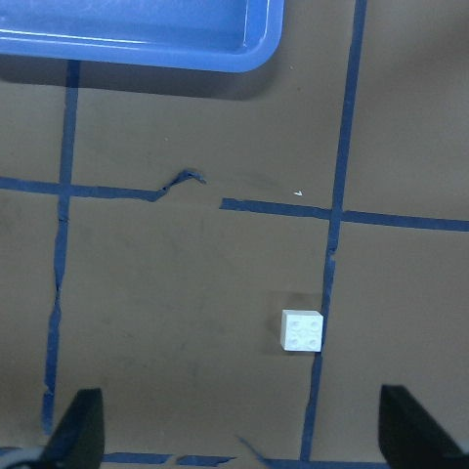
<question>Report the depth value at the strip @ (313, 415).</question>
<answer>41.6 centimeters.</answer>
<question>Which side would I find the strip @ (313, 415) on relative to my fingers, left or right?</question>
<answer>Right.</answer>
